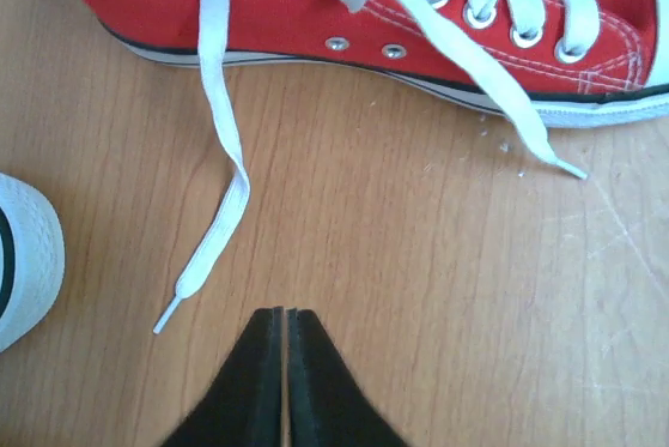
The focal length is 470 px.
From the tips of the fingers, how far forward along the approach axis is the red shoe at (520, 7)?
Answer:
78mm
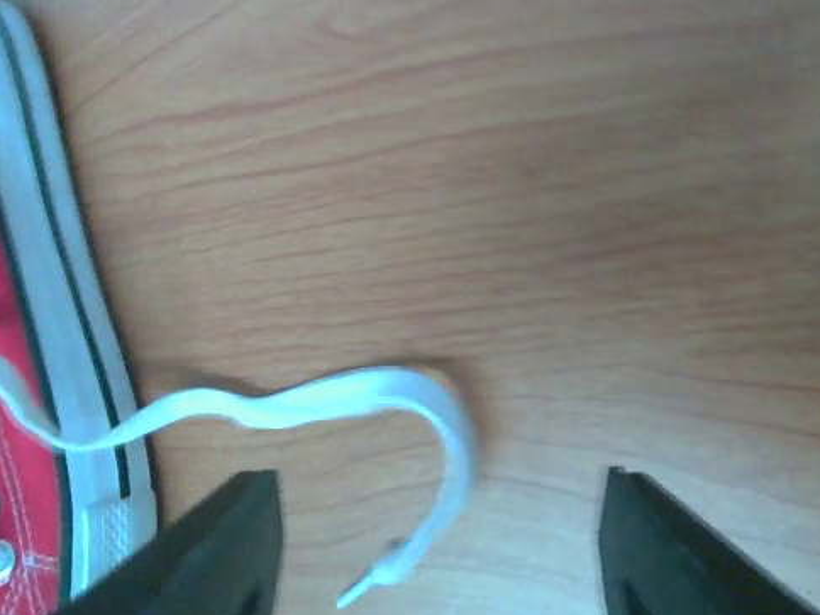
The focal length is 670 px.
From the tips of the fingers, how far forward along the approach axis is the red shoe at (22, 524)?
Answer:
63mm
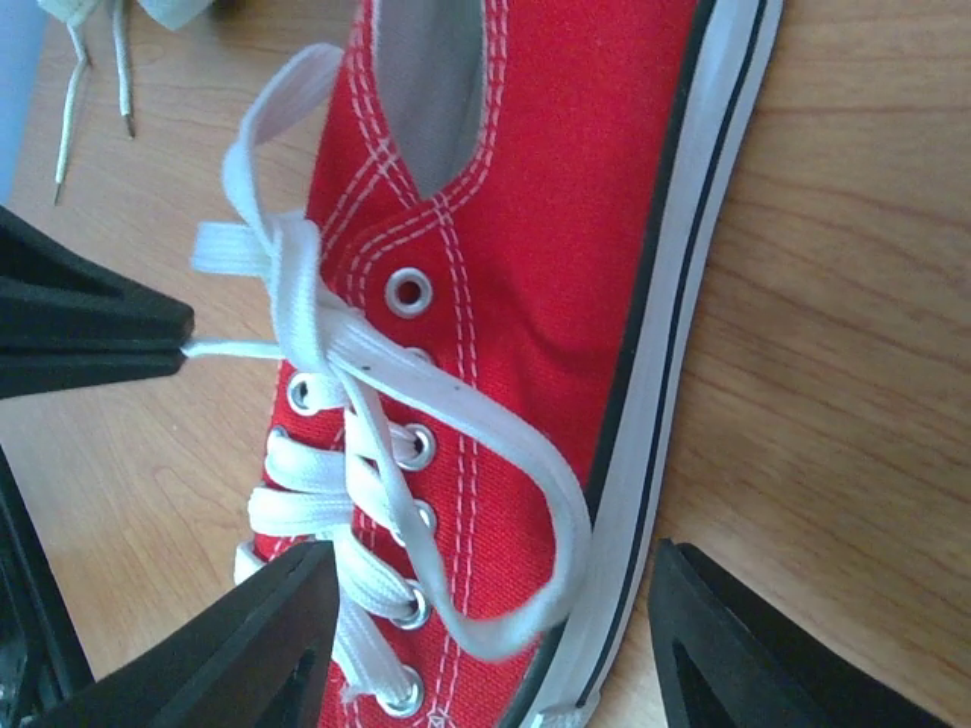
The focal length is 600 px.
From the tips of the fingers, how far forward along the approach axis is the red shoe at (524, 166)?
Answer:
46mm
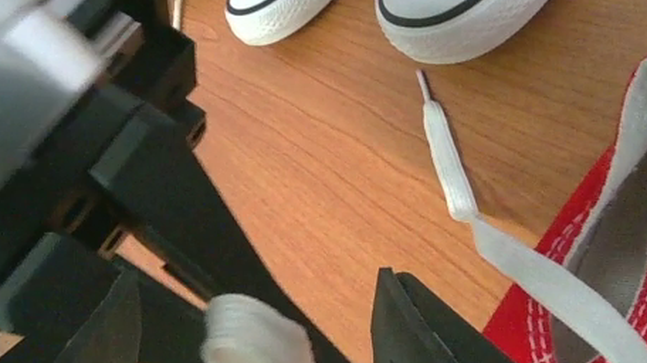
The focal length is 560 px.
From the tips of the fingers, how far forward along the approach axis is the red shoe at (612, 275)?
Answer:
35mm
